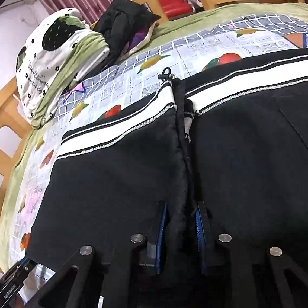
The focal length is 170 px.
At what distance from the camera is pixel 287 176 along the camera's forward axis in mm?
97

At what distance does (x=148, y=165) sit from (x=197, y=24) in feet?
2.186

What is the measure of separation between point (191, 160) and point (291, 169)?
0.305 ft

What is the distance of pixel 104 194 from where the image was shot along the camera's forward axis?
193 millimetres

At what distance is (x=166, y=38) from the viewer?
1.809 feet

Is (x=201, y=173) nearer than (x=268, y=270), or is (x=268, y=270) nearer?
(x=268, y=270)

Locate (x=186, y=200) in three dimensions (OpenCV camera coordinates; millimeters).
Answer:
(27, 38, 133)

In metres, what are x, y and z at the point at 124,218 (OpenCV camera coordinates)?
(-0.032, 0.066, 0.164)

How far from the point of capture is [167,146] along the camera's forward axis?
0.177 m

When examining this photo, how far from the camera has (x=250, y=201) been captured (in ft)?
0.350

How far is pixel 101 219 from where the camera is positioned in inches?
6.89

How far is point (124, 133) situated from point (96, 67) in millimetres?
512

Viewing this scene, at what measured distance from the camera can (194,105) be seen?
0.198 metres

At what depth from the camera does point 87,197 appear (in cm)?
20.2

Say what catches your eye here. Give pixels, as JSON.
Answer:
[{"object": "red chair", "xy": [174, 0]}]

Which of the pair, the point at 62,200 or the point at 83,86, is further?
the point at 83,86

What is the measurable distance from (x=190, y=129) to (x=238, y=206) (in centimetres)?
9.9

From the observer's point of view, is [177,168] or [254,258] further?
[177,168]
